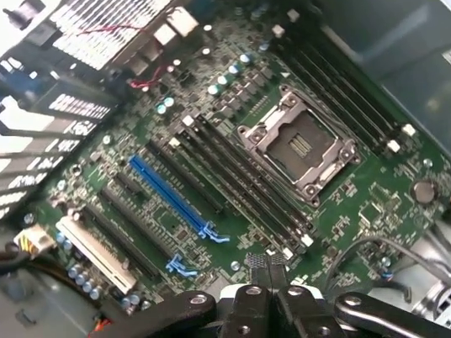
Query: Does the motherboard seen at (260, 146) measure more than 20 inches in width? Answer yes or no.
Result: no
Query: In which horizontal direction must the CPU socket be translated to be centred in the frame?
Result: left
Query: So if the motherboard seen at (260, 146) were to go to where the CPU socket seen at (294, 139) is, what's that move in the camera's left/right, up/down and forward/back? I need it in inches.
Result: right by 1.3 inches; up by 0.2 inches; forward by 0.4 inches
